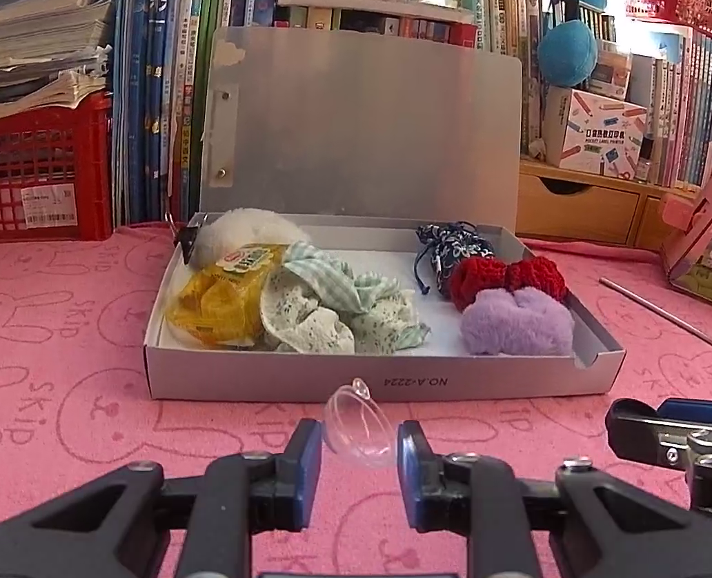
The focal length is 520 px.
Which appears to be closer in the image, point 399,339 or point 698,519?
point 698,519

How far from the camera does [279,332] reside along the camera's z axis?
27.1cm

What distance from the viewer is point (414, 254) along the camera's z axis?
1.605ft

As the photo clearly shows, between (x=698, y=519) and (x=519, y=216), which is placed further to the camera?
(x=519, y=216)

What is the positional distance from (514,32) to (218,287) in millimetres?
470

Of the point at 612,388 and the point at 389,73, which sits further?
the point at 389,73

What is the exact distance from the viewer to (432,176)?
1.662 ft

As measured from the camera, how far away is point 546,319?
1.070ft

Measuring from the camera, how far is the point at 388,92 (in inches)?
19.05

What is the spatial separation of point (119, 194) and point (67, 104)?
14.1 cm

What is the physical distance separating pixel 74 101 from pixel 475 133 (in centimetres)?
37.4

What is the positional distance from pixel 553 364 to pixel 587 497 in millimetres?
227

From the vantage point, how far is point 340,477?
23.8cm

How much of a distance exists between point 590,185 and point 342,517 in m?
0.506

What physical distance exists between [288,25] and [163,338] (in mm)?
342

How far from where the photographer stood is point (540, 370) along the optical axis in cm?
29.5

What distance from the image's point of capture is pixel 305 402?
0.284m

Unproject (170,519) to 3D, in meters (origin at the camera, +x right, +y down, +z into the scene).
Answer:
(-0.036, 0.044, 0.088)

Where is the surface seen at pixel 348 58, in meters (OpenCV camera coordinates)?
(-0.008, -0.227, 0.472)

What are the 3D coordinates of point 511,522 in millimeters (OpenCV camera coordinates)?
(25, 38, 75)

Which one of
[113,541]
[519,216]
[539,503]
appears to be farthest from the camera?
[519,216]

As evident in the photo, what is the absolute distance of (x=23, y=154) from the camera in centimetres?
41.3

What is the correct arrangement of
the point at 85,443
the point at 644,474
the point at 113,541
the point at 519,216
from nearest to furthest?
the point at 113,541
the point at 85,443
the point at 644,474
the point at 519,216
